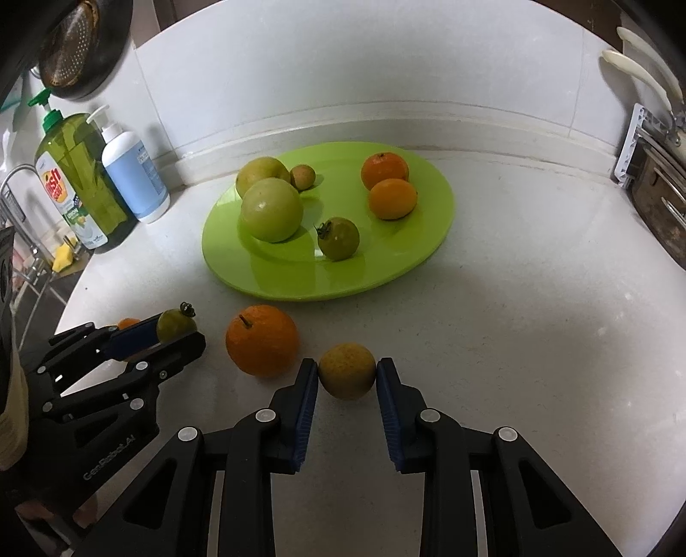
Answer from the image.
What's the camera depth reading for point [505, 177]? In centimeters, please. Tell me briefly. Roughly 24.4 centimeters.
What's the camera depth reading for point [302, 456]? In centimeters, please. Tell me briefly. Roughly 7.2 centimeters.
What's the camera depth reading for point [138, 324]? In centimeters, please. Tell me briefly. Roughly 13.1 centimeters.
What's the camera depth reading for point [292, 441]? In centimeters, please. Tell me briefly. Roughly 7.1 centimeters.
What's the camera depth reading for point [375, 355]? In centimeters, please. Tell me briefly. Roughly 14.9 centimeters.
